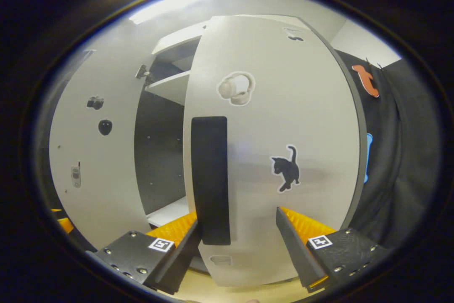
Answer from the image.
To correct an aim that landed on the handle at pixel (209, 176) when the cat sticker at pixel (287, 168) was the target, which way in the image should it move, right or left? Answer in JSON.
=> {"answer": "right"}
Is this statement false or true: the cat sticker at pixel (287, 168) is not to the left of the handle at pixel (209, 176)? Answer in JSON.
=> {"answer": "true"}
